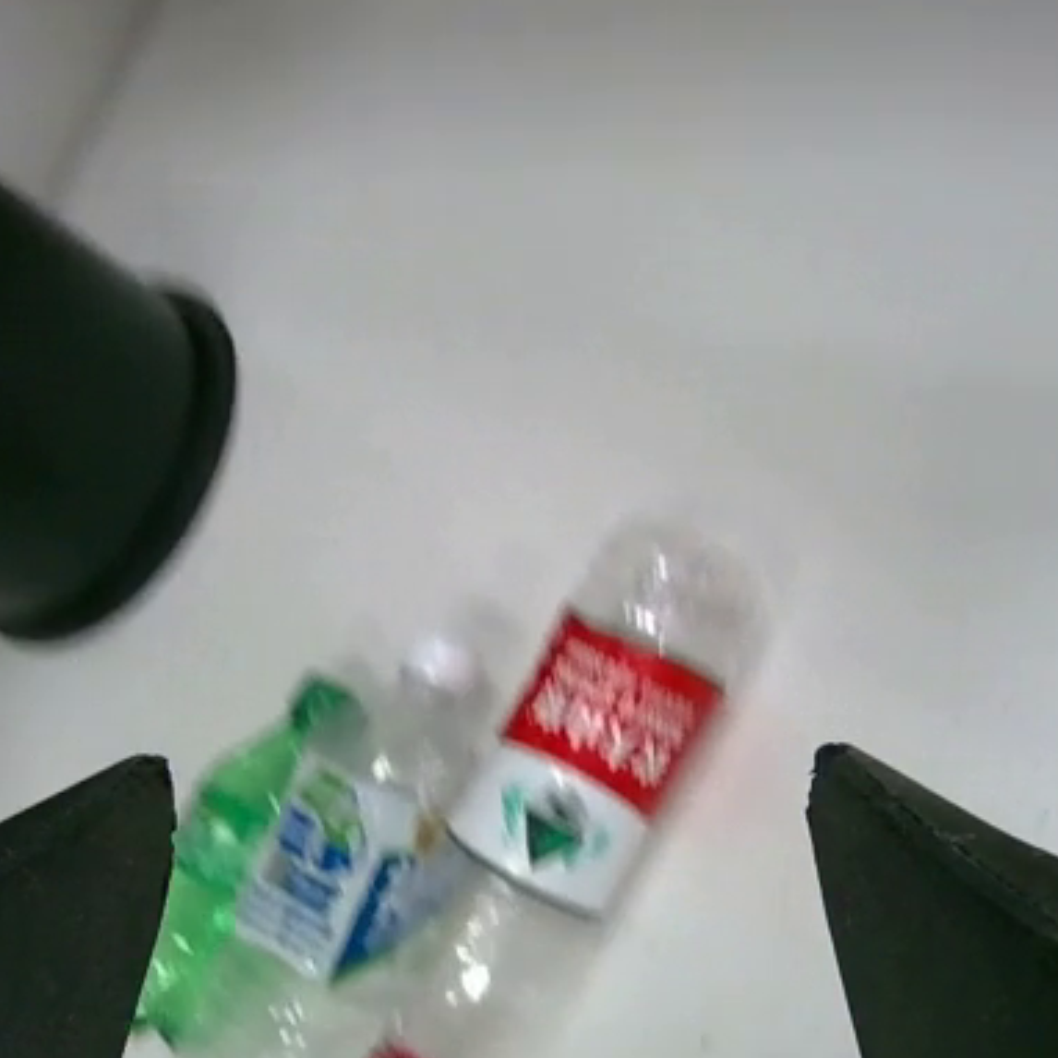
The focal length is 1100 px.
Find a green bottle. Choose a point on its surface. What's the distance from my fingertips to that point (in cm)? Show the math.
Where the fingertips would meet: at (490, 775), depth ≈ 14.9 cm
Green bottle: at (236, 799), depth ≈ 43.8 cm
Ahead = object depth − fingertip depth = 43.8 − 14.9 = 28.9 cm
Right of the fingertips ≈ -11.2 cm
Down from the fingertips ≈ 4.7 cm
Total distance = √(ahead² + right² + down²) = √(28.9² + (-11.2)² + 4.7²) = 31.3 cm
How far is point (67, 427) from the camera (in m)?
0.521
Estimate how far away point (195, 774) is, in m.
0.524
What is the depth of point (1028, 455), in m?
0.363
